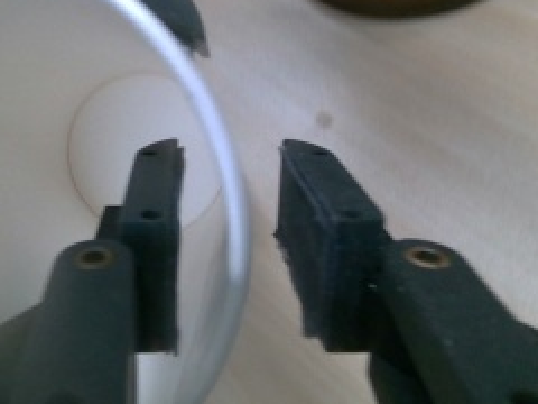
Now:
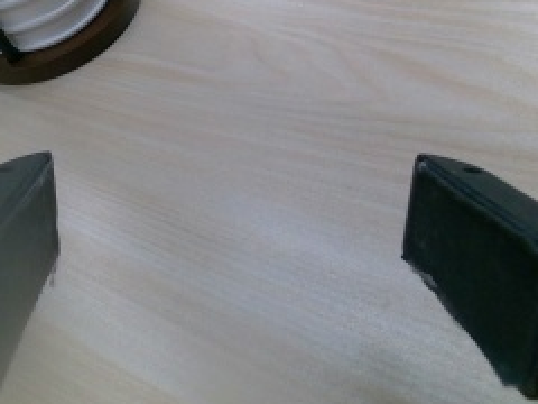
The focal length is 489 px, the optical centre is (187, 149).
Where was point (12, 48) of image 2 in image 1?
out of view
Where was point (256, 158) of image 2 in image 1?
out of view
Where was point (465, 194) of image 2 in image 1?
on the gripper
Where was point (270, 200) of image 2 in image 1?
out of view
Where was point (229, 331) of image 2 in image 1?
out of view
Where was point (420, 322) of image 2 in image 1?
out of view
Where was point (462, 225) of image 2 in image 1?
on the gripper
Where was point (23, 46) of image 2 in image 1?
out of view
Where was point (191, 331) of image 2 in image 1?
out of view
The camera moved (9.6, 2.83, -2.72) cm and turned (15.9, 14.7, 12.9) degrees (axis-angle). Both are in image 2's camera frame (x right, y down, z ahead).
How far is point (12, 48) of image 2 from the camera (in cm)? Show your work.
Match in image 1: out of view, so can't triangulate
Depth ~ 23.7 cm
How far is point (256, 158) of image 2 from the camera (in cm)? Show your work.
Match in image 1: out of view, so can't triangulate
Depth ~ 18.6 cm
